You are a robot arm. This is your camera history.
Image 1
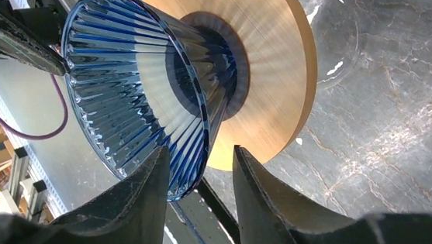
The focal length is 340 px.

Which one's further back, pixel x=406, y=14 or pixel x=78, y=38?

pixel x=406, y=14

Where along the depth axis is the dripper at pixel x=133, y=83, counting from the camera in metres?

0.183

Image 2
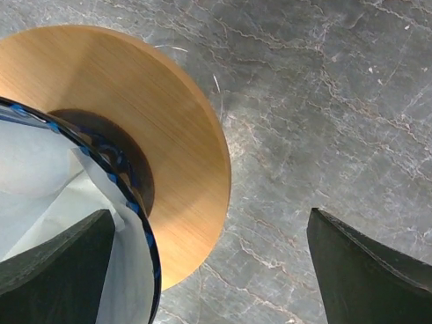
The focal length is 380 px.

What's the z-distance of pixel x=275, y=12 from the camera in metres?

0.255

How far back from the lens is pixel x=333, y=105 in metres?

0.271

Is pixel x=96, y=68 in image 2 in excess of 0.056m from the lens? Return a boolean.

True

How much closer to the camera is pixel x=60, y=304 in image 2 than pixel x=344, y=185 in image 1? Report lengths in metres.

0.216

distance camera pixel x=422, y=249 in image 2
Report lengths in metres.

0.302

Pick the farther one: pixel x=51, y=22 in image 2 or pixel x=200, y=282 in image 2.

pixel x=200, y=282 in image 2

